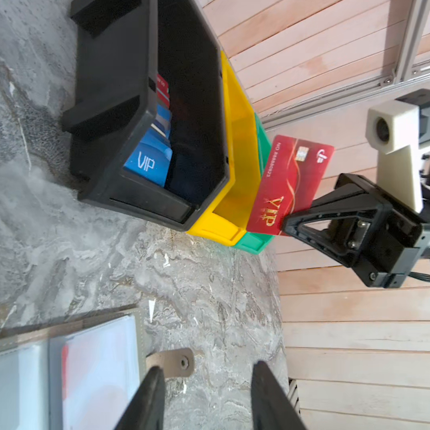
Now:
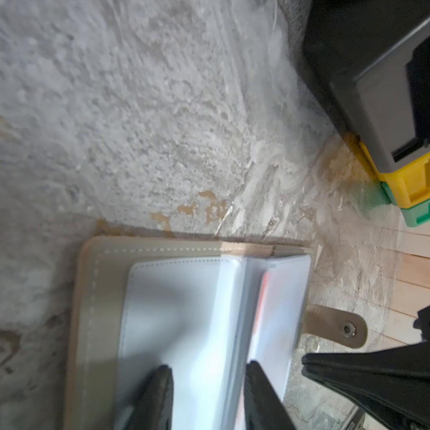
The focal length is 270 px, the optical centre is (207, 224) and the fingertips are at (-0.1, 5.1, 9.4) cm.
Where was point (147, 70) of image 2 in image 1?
out of view
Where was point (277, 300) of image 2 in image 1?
[87, 364]
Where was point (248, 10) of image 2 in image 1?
out of view
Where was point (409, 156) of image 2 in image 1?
[191, 217]
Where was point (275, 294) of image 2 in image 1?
[81, 360]
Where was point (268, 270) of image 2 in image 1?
[66, 344]
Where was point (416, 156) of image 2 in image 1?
[198, 215]
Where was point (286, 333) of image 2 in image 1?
[115, 388]
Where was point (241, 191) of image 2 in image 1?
[24, 290]
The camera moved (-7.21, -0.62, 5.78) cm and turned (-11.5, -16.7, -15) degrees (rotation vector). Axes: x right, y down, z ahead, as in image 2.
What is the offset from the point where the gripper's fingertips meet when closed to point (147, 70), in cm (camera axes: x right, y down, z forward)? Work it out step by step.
In image 1: out of view, so can't triangulate
Depth: about 7.8 cm
Right of the camera: about -1.7 cm
Down from the camera: about -4.2 cm
Offset = (right, down, depth) - fingertips = (-1.7, -4.2, 7.8) - (-0.1, 5.1, 9.4) = (-1.6, -9.3, -1.6) cm
If I closed now, would that point be between the fingertips? no
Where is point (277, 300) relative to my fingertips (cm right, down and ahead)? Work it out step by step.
In image 1: (87, 364)
Lens distortion: small
Without the rotation = (87, 364) rotated by (11.5, 16.7, 15) degrees = (156, 272)
Parallax in x = 156 - 277 = -121 px
Pixels from centre = 156 - 207 = -51 px
Depth = (focal length * move right - pixels from centre * move ahead) / parallax = (270 * (-7.21) - (-51) * 5.78) / (-121) = (-1946.7 - (-294.78)) / (-121) = -1651.92 / (-121) = 13.7 cm
Right of the camera: about 3.6 cm
Down from the camera: about 3.6 cm
Offset = (right, down, depth) - fingertips = (3.6, 3.6, 13.7) - (-0.1, 5.1, 9.4) = (3.7, -1.5, 4.3) cm
If I closed now, would that point be between the fingertips? no
